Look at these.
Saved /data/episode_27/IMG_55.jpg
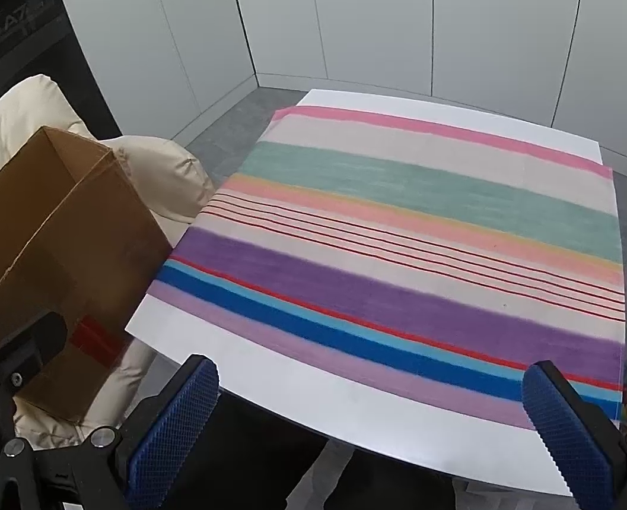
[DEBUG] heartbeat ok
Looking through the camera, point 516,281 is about 13.8 in away.
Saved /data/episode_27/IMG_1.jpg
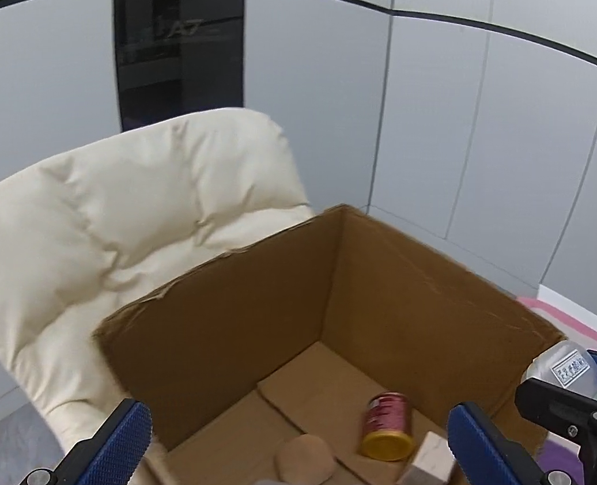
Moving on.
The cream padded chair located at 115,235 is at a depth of 15.7 in.
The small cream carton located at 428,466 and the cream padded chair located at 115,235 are 17.6 in apart.
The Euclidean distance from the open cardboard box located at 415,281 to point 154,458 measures 11.9 in.
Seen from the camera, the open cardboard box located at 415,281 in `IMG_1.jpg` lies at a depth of 14.2 in.
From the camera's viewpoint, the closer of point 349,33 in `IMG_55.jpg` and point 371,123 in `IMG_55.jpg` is point 371,123 in `IMG_55.jpg`.
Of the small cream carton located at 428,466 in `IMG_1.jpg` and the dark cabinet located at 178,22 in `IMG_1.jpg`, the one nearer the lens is the small cream carton.
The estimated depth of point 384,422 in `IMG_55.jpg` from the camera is 11.7 in.
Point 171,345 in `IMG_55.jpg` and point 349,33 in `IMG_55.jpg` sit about 51.3 in from each other.
